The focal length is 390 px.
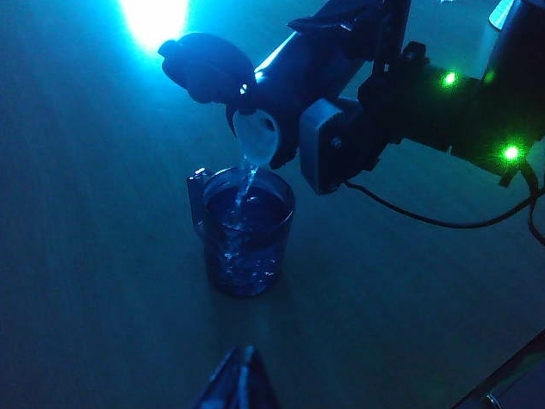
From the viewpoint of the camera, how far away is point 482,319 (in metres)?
0.37

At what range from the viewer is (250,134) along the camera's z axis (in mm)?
295

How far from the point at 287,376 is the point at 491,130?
0.24 m

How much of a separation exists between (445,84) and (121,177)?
0.35 metres

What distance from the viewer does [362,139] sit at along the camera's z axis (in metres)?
0.28

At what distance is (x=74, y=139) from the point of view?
488mm

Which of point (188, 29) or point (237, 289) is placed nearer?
point (237, 289)

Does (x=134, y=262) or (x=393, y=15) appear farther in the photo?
(x=134, y=262)

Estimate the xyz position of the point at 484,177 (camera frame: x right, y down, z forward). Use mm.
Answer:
(285, -36, 524)

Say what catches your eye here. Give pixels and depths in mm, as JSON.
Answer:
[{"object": "black thermos cup", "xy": [312, 62], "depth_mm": 288}]

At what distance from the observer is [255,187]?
0.33 metres

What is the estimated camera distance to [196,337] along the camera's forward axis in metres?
0.33

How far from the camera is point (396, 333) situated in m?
0.35

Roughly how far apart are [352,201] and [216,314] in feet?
0.70

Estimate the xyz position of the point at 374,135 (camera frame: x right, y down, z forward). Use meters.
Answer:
(0.076, -0.051, 0.288)

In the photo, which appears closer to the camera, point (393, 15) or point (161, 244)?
point (393, 15)

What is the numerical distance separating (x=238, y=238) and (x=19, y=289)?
20.6cm

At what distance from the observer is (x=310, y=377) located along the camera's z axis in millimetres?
316
